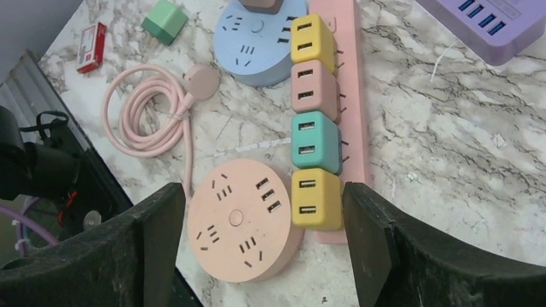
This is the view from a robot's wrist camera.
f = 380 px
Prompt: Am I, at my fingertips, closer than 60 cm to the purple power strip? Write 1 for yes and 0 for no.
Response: 1

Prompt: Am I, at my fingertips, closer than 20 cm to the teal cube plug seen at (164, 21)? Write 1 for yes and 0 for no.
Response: 0

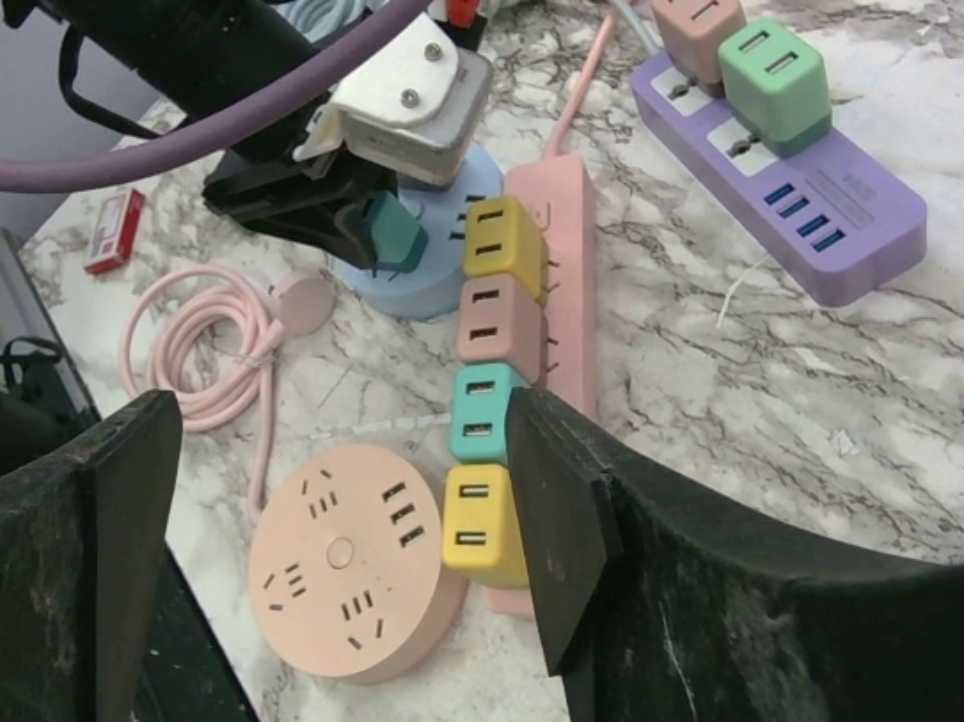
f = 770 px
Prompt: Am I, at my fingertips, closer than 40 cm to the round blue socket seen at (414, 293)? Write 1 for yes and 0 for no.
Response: 1

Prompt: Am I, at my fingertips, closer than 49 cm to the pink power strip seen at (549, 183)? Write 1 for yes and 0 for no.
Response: 1

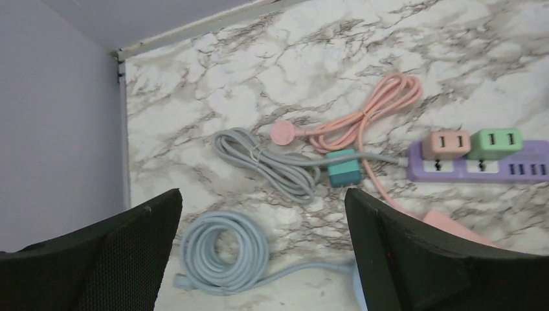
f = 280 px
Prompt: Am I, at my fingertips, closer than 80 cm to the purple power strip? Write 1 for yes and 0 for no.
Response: 1

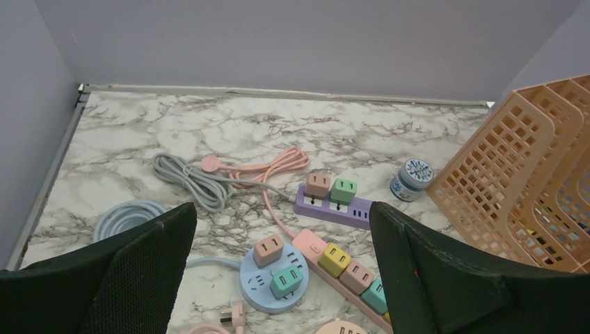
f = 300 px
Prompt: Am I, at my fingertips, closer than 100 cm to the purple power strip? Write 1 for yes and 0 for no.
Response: 1

